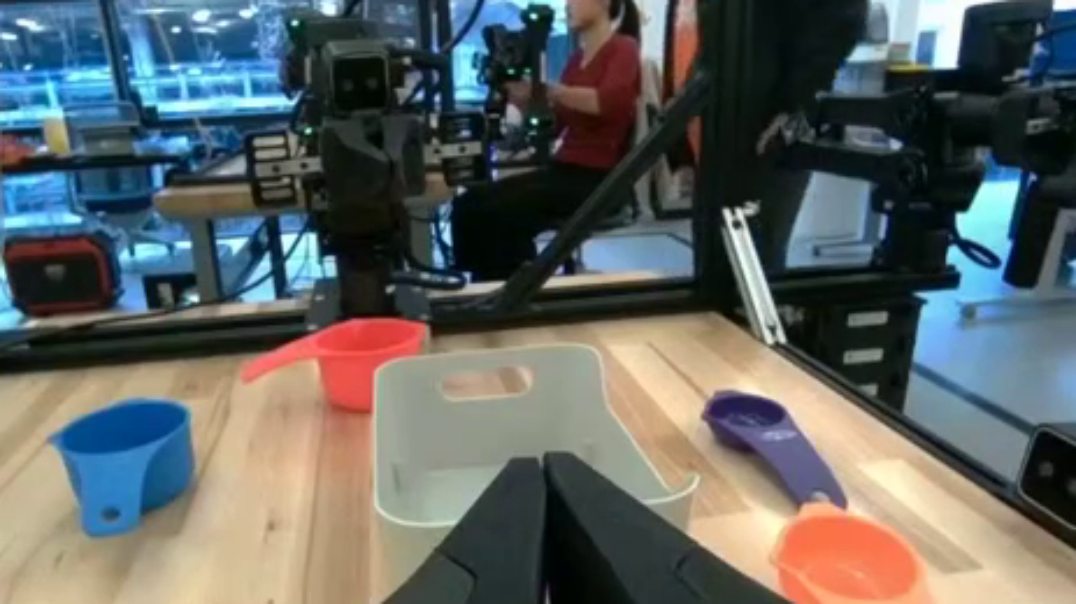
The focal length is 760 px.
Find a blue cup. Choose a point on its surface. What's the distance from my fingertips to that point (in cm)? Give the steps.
Where the fingertips would meet: at (539, 488), depth ≈ 11.0 cm
Blue cup: at (124, 454), depth ≈ 43.4 cm
Forward = object depth - fingertip depth = 43.4 - 11.0 = 32.4 cm
Right of the fingertips ≈ -21.0 cm
Down from the fingertips ≈ 3.7 cm
Total distance = √(forward² + right² + down²) = √(32.4² + (-21.0)² + 3.7²) = 38.8 cm
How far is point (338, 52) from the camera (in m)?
0.582
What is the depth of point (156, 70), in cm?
380.7
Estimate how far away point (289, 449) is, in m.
0.524
